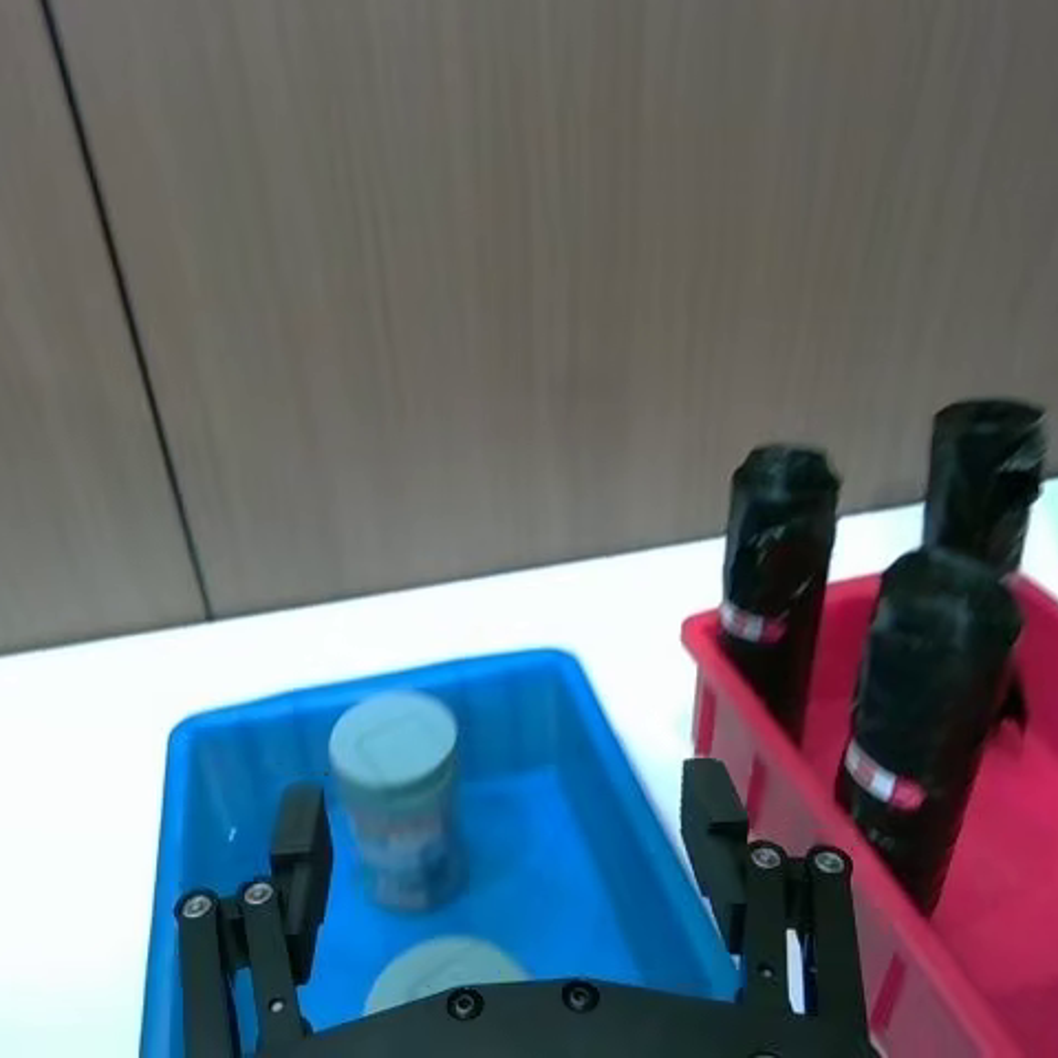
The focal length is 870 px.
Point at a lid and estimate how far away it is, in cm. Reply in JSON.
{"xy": [393, 743], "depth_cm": 31.9}
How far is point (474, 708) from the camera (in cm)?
38.4
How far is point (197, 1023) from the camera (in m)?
0.132
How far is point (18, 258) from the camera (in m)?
0.402
